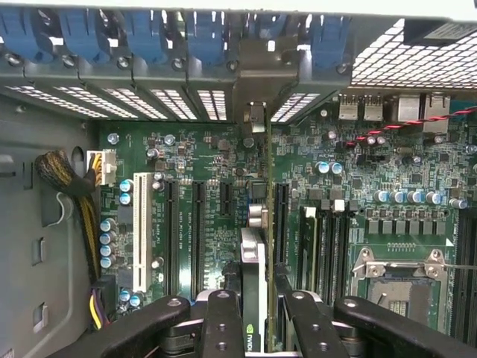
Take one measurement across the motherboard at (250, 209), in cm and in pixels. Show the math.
True size ≈ 27.8 cm
Opposite edges: (100, 202), (458, 220)
Apparent size = √((458 − 100)² + (220 − 202)²) = 358 px
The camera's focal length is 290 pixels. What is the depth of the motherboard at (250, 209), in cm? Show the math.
Distance from the camera = focal length × true size / apparent size = 290 × 27.8 / 358 = 22.5 cm
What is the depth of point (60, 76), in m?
0.109
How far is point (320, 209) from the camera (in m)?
0.206
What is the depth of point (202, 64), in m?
0.109
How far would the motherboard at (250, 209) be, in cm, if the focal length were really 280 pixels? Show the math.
Distance from the camera = focal length × true size / apparent size = 280 × 27.8 / 358 = 21.7 cm
